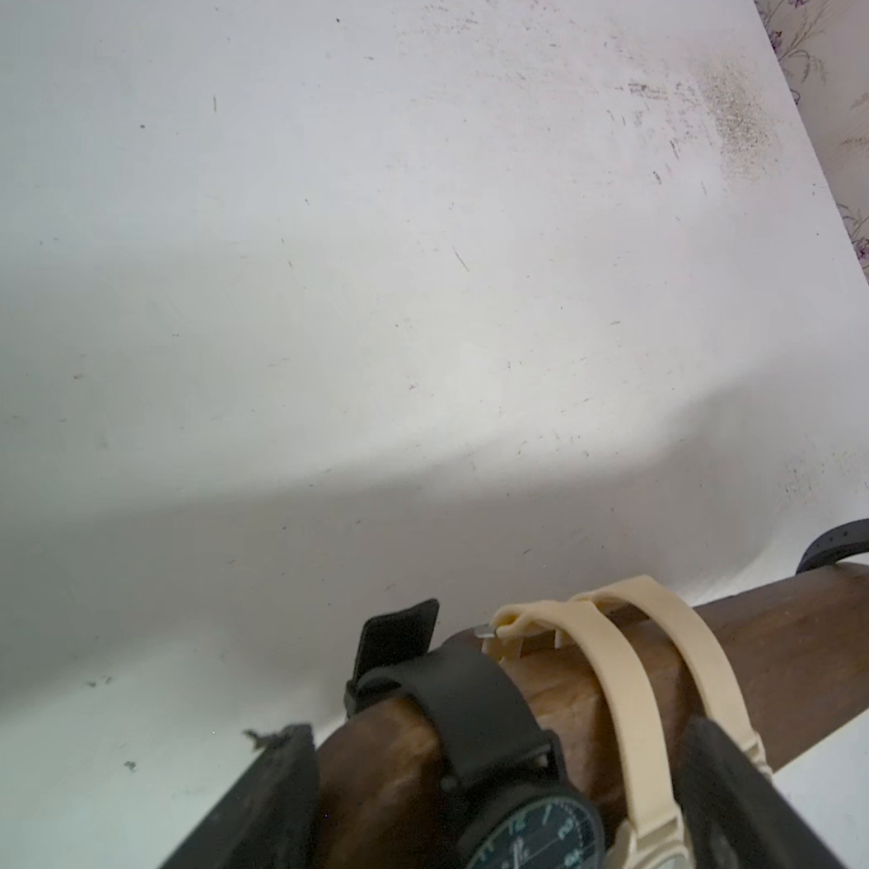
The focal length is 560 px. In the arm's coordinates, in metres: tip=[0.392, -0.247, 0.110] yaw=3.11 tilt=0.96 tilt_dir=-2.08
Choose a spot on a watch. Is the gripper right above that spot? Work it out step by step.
Watch: at (649, 854)
Going straight down, the gripper lands at: (506, 751)
Error right in the image ≈ 0.036 m
Error up in the image ≈ -0.020 m
Image right, in the arm's axes = (cos(yaw), sin(yaw)) = (cos(3.11), sin(3.11)) = (-1.000, 0.032)
Image up, in the arm's axes = (-sin(yaw), cos(yaw)) = (-0.032, -1.000)
Move = error right × image right + error up × image up = 0.036 × (-1.000, 0.032) + (-0.020) × (-0.032, -1.000) = (-0.035, 0.021) m
New position = tip + move = (0.392, -0.247) + (-0.035, 0.021) = (0.357, -0.226) m
Distance to move = √((-0.035)² + 0.021²) = 0.041 m
Lined up (within 0.02 m)? 0.041 ≥ 0.02, so no
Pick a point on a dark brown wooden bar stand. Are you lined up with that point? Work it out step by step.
Dark brown wooden bar stand: at (814, 635)
Going straight down, the gripper lands at: (506, 751)
Error right in the image ≈ 0.132 m
Error up in the image ≈ 0.020 m
Image right, in the arm's axes = (cos(yaw), sin(yaw)) = (cos(3.11), sin(3.11)) = (-1.000, 0.032)
Image up, in the arm's axes = (-sin(yaw), cos(yaw)) = (-0.032, -1.000)
Move = error right × image right + error up × image up = 0.132 × (-1.000, 0.032) + 0.020 × (-0.032, -1.000) = (-0.133, -0.016) m
New position = tip + move = (0.392, -0.247) + (-0.133, -0.016) = (0.259, -0.263) m
Distance to move = √((-0.133)² + (-0.016)²) = 0.134 m
Lined up (within 0.02 m)? 0.134 ≥ 0.02, so no
